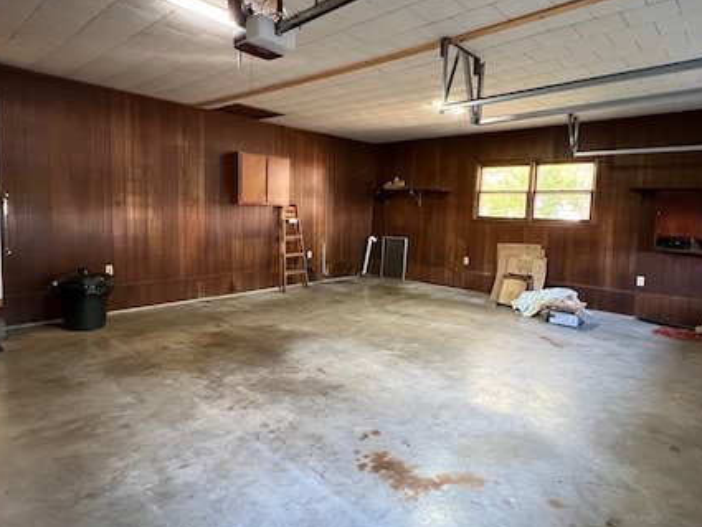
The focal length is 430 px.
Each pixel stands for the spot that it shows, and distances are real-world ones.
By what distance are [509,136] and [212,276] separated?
5.25 m

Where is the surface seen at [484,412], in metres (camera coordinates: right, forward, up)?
(0.94, 3.00, -1.03)

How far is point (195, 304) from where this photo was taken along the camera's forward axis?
20.7 ft

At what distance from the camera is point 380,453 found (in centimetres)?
250

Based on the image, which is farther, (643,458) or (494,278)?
(494,278)

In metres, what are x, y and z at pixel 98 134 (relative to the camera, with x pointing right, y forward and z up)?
(-3.06, 5.45, 1.59)

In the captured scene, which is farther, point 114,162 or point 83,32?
point 114,162

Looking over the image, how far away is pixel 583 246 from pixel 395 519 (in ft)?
18.3

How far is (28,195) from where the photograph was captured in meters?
5.04

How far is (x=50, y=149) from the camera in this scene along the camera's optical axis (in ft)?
16.8

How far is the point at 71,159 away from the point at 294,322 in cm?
326

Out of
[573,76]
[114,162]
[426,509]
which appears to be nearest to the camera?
[426,509]

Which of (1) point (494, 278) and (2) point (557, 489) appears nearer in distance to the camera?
(2) point (557, 489)

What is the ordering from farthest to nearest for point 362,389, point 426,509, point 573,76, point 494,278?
point 494,278 → point 573,76 → point 362,389 → point 426,509

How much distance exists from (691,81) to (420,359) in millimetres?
3942

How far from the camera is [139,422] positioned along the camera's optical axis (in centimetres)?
288

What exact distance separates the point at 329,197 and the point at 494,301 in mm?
3694

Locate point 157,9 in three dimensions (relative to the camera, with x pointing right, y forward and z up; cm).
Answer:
(-137, 313, 183)

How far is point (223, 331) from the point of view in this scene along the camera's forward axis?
498 cm

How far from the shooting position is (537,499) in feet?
6.88

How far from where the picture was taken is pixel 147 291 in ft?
19.9

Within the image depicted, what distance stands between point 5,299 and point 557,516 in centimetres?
559

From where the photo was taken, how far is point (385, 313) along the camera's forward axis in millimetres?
5935
